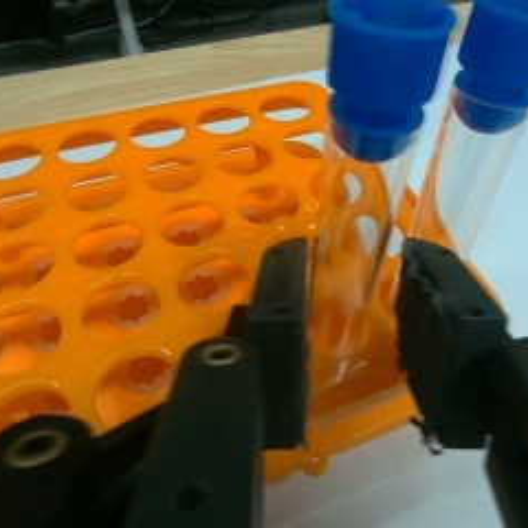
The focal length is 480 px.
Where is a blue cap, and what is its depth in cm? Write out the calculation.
Location: (390, 36)
Endpoints: (328, 81), (436, 81)
Apparent span = 436 − 328 = 108 px
Real span ≈ 1.3 cm
Distance = focal length × real span / apparent span = 480 × 1.3 / 108 = 5.8 cm
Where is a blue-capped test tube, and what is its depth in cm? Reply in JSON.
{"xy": [518, 29], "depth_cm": 6.8}
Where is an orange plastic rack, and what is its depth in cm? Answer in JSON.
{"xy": [56, 245], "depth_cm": 12.4}
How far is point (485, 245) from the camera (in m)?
0.198
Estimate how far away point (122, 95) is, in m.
0.294
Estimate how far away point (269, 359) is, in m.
0.074
